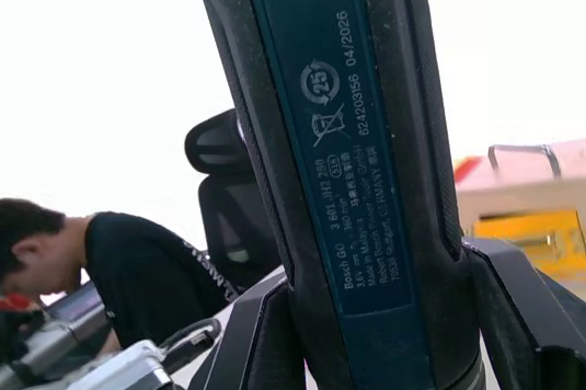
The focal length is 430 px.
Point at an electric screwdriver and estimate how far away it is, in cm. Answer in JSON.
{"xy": [330, 60], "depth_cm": 6.1}
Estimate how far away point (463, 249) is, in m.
0.08
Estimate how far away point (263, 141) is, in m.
0.07
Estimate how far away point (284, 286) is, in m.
0.09
